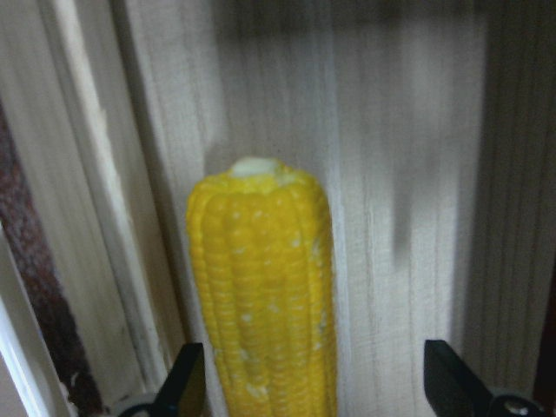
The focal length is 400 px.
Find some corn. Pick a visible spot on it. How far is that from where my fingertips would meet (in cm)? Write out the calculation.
Where the fingertips would meet: pixel (311, 354), depth ≈ 16.0 cm
Corn: pixel (265, 296), depth ≈ 12.9 cm
Ahead = object depth - fingertip depth = 12.9 - 16.0 = -3.1 cm
Right of the fingertips ≈ -1.7 cm
Down from the fingertips ≈ -3.0 cm
Distance = √(ahead² + right² + down²) = √((-3.1)² + (-1.7)² + (-3.0)²) = 4.6 cm
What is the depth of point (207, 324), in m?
0.14
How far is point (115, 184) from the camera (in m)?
0.12
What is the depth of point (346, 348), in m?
0.20
